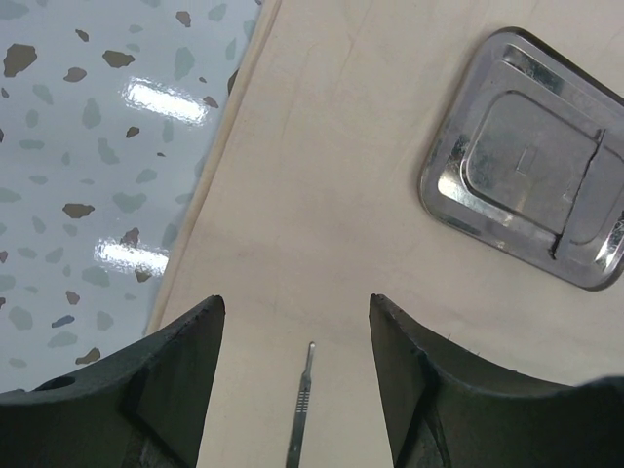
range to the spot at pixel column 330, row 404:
34.0 centimetres
